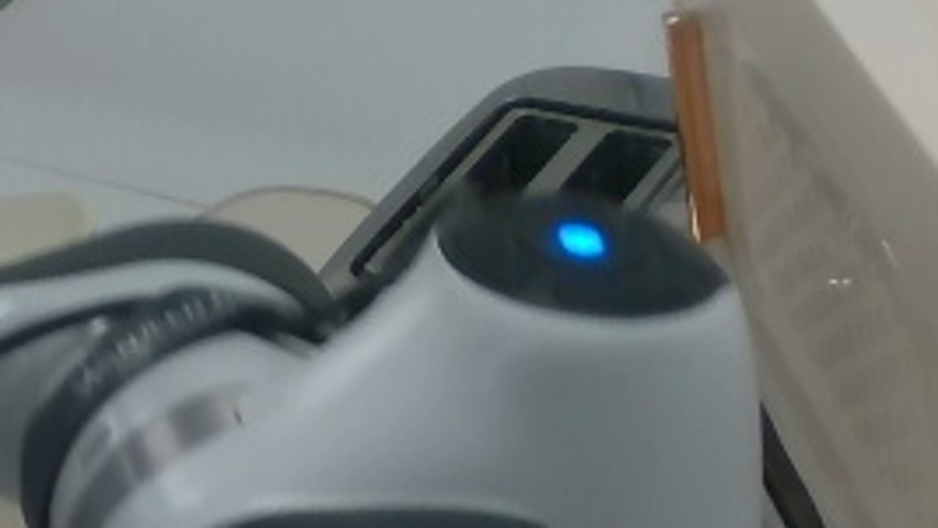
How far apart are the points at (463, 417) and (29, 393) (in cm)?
13.4
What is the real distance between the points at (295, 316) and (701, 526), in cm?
12.2
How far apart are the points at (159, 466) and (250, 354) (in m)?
0.045
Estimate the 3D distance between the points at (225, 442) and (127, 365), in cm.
5.0
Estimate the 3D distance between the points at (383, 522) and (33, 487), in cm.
11.5
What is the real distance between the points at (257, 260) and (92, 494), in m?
0.098
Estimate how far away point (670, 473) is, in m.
0.496
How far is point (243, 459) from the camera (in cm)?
49.3
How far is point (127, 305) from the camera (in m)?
0.563
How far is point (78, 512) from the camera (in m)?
0.521
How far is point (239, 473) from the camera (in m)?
0.490
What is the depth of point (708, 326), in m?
0.492
